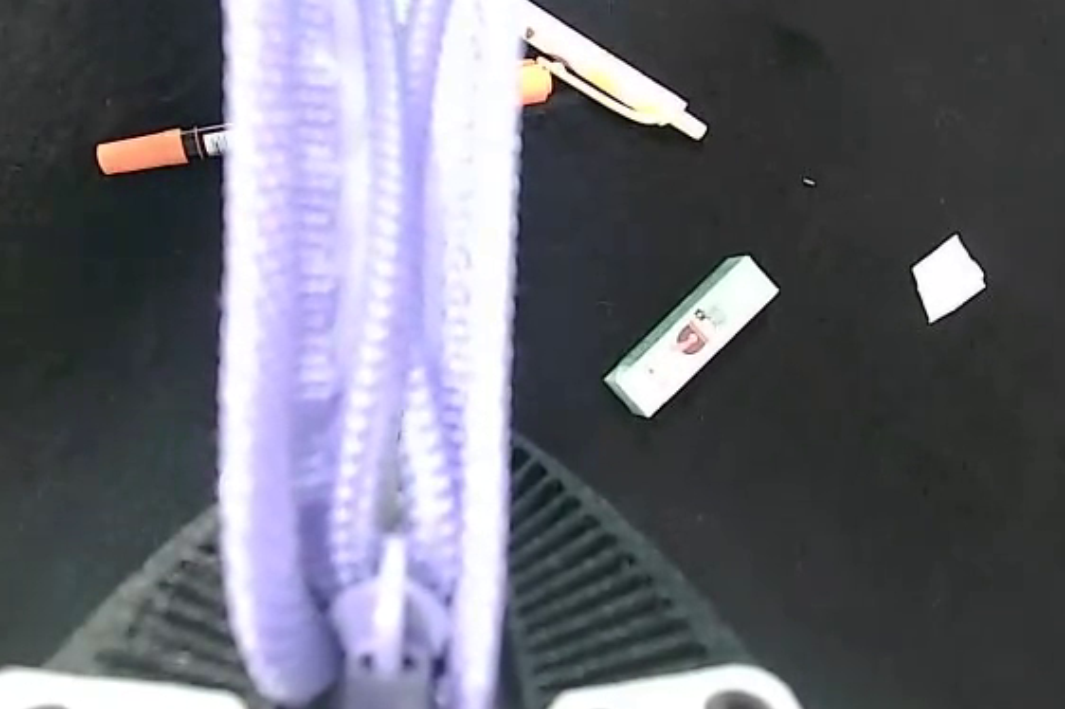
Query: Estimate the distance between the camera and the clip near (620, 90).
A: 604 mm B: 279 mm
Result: B
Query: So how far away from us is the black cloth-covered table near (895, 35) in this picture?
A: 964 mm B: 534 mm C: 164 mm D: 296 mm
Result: D
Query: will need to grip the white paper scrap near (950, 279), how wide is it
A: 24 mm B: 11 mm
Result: A
